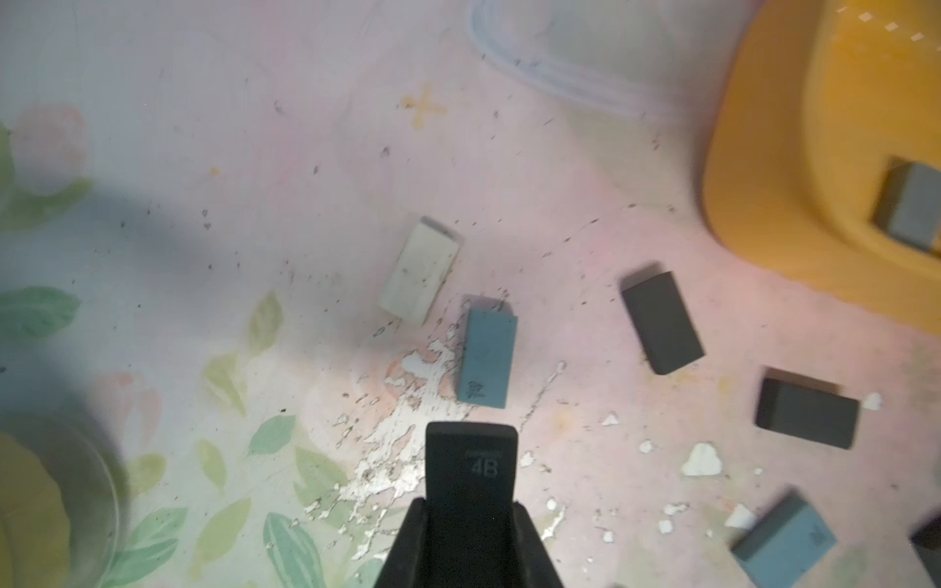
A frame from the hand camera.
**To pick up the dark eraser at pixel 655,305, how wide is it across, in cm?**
2.6 cm

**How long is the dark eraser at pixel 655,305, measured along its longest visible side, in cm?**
4.4 cm

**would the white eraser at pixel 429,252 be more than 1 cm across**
yes

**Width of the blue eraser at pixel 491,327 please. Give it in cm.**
2.4 cm

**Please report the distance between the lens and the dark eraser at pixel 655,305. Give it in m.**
0.167 m

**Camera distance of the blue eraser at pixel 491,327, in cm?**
16.2 cm

